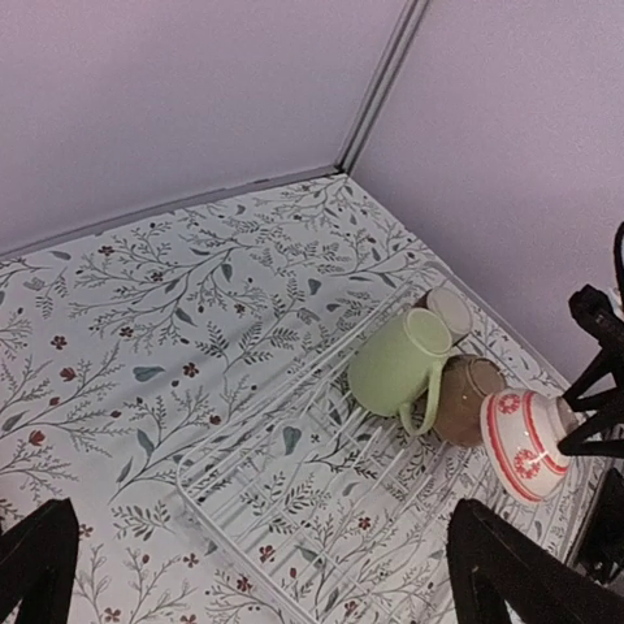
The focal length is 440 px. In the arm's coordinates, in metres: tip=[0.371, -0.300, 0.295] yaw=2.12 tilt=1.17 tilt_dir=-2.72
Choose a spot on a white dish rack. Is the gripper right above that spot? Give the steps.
White dish rack: pixel (330, 506)
Spot straight below the gripper: (165, 592)
Error right in the image ~ 0.152 m
Error up in the image ~ 0.090 m
Image right, in the arm's axes = (cos(yaw), sin(yaw)) = (cos(2.12), sin(2.12)) = (-0.522, 0.853)
Image up, in the arm's axes = (-sin(yaw), cos(yaw)) = (-0.853, -0.522)
Move = error right * image right + error up * image up = 0.152 * (-0.522, 0.853) + 0.090 * (-0.853, -0.522) = (-0.156, 0.083) m
New position = tip + move = (0.371, -0.300) + (-0.156, 0.083) = (0.215, -0.217) m
Length of the move = sqrt((-0.156)**2 + 0.083**2) = 0.177 m
Lined up (within 0.02 m)? 0.177 >= 0.02, so no
